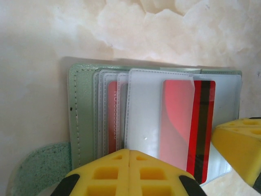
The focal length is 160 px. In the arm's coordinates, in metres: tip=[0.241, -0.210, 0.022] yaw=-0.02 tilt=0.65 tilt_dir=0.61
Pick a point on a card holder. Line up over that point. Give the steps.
Card holder: pixel (83, 118)
Spot straight below the gripper: (120, 151)
Gap right in the picture ≈ -0.024 m
Gap up in the picture ≈ 0.025 m
Picture right, in the arm's axes = (cos(yaw), sin(yaw)) = (cos(-0.02), sin(-0.02)) = (1.000, -0.020)
Picture up, in the arm's axes = (-sin(yaw), cos(yaw)) = (0.020, 1.000)
Move = gap right × picture right + gap up × picture up = -0.024 × (1.000, -0.020) + 0.025 × (0.020, 1.000) = (-0.024, 0.025) m
New position = tip + move = (0.241, -0.210) + (-0.024, 0.025) = (0.217, -0.185) m
Length of the move = √((-0.024)² + 0.025²) = 0.035 m
Lined up before moving (within 0.02 m)? 0.035 ≥ 0.02, so no
